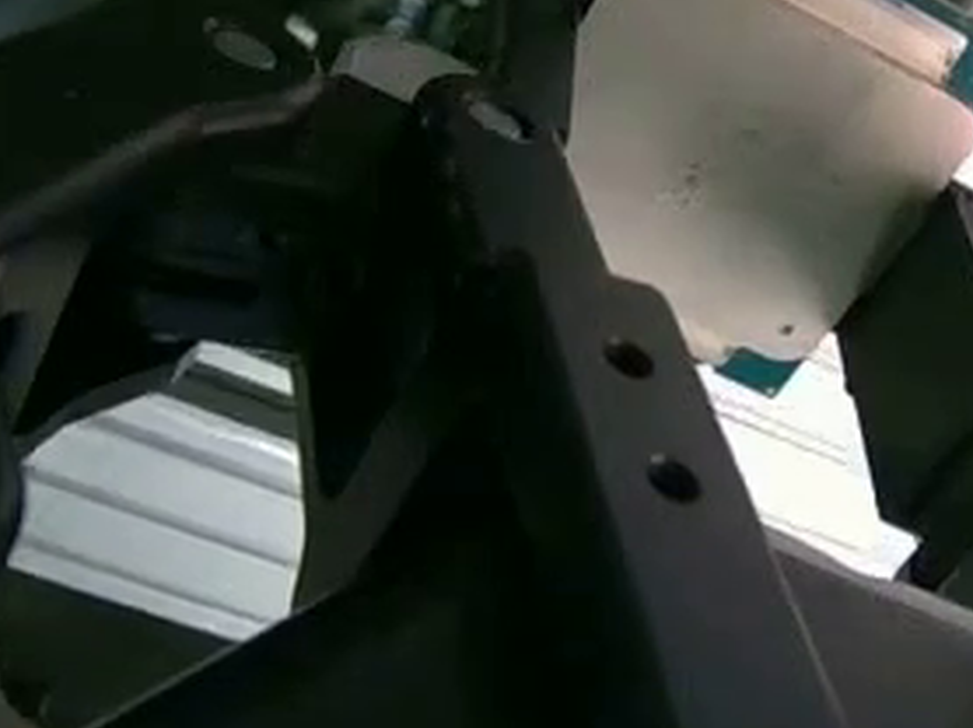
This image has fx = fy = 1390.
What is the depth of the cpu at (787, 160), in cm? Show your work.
True span ≈ 4.1 cm
Endpoints: (576, 42), (909, 229)
Apparent span = sqrt((909 - 576)^2 + (229 - 42)^2) = 382 px
Distance = focal length * true span / apparent span = 1390 * 4.1 / 382 = 14.9 cm
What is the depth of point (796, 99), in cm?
13.9
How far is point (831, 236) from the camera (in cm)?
14.8
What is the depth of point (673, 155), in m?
0.143
